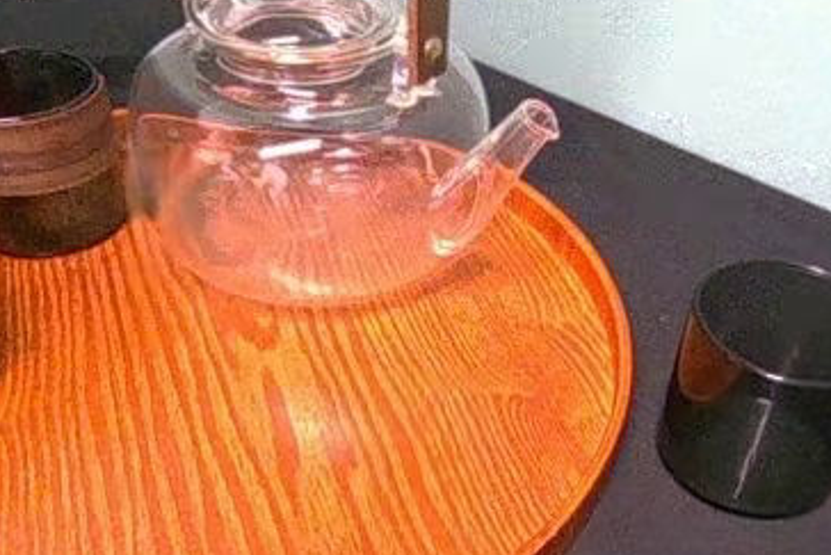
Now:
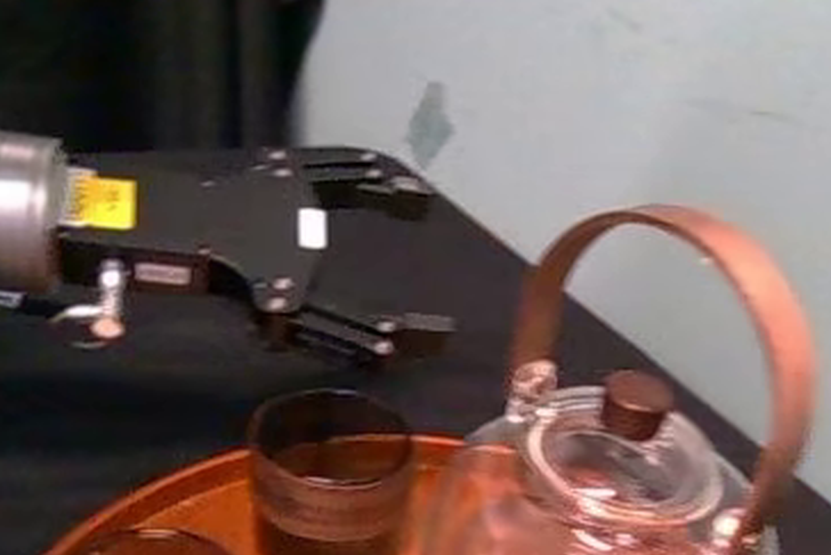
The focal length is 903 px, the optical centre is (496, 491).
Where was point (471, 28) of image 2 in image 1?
out of view
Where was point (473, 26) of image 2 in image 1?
out of view
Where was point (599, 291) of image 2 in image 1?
out of view
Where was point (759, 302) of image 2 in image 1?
out of view
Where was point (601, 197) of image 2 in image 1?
out of view
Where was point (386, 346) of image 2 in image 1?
out of view
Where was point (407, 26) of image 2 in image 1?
out of view
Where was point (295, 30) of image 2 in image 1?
out of view
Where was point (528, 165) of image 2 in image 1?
out of view
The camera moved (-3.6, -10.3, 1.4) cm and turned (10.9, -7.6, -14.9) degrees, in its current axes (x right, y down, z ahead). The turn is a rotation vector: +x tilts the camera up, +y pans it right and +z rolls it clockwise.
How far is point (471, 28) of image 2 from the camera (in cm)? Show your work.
In image 1: out of view, so can't triangulate
Depth ~ 73.9 cm
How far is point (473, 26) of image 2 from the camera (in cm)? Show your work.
In image 1: out of view, so can't triangulate
Depth ~ 73.6 cm
